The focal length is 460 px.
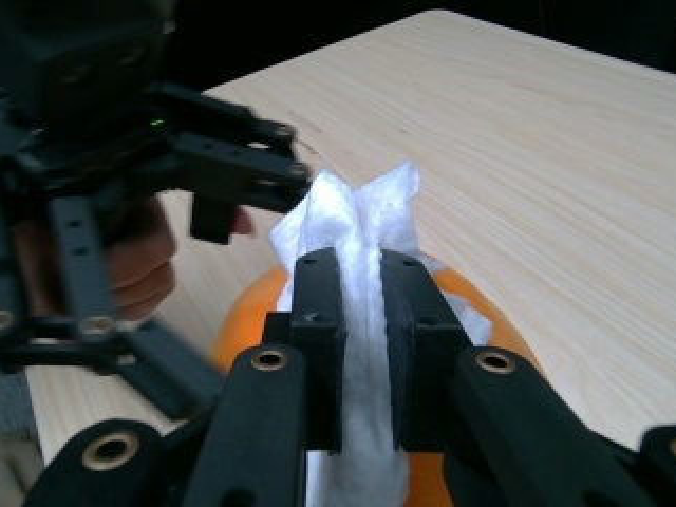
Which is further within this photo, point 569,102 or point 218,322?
point 569,102

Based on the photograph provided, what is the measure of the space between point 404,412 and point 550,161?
353mm

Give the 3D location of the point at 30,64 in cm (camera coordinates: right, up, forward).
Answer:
(-8.4, 5.2, 12.0)

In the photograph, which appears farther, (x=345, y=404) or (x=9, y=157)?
(x=9, y=157)

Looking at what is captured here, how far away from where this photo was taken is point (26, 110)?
133 millimetres

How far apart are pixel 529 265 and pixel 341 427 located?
0.827 ft

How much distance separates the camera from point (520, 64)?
504 millimetres

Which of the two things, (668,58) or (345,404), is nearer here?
(345,404)

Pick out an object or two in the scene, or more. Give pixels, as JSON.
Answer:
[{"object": "wipe", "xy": [360, 254]}]

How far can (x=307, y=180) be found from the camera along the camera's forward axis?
16.2 centimetres

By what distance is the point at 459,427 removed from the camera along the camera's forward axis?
0.067 metres

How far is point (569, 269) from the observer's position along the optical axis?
294 mm

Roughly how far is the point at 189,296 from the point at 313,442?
24.3 cm

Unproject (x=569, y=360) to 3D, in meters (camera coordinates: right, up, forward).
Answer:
(0.122, -0.056, 0.250)

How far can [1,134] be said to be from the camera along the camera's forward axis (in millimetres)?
132

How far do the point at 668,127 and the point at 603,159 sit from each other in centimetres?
7.7

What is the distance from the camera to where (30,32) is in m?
0.118

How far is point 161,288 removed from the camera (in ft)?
0.642
